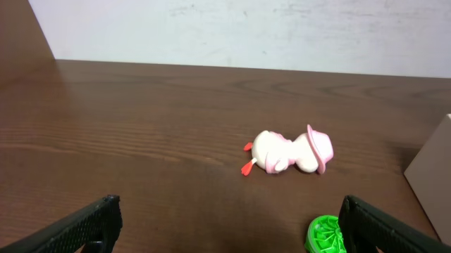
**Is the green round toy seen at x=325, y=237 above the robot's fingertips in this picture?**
No.

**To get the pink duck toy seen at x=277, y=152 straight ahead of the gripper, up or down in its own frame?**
Down.

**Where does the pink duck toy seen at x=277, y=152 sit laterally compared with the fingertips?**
Right: 66 mm.

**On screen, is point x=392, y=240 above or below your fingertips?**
Below.

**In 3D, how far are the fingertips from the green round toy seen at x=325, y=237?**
173 mm.

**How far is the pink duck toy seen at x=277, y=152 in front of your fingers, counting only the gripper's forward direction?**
183 mm.

